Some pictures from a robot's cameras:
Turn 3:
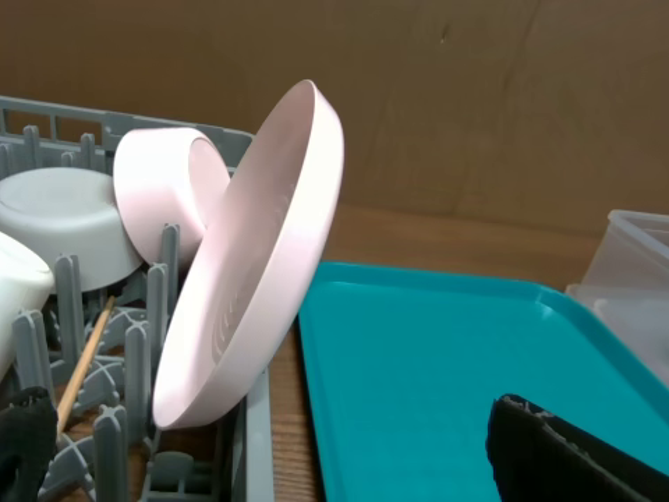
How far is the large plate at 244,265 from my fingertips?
18.6 cm
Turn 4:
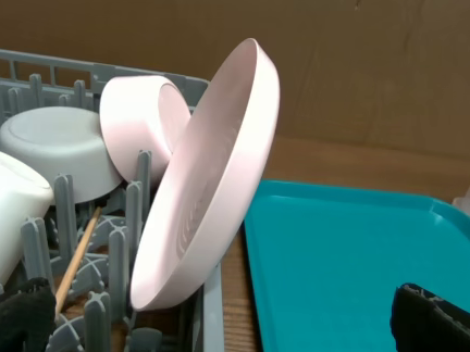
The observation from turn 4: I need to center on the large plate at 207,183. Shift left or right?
left
